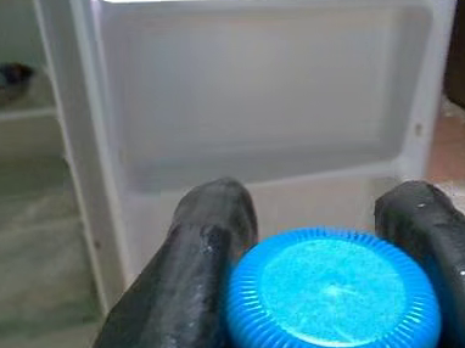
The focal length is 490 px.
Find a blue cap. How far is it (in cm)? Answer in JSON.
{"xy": [332, 313], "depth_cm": 6.5}
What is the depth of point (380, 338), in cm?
6.2
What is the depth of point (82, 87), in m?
0.56
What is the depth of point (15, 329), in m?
0.84
